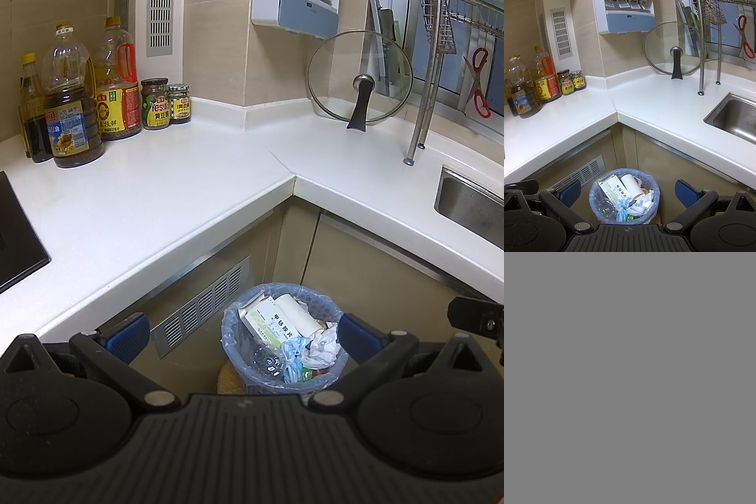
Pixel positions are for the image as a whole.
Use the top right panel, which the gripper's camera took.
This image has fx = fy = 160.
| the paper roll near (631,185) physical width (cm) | 4.7 |
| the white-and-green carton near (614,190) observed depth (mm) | 528 |
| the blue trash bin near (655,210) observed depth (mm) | 465 |
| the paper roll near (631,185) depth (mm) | 552 |
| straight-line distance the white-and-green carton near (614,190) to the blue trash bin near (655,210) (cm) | 15.7 |
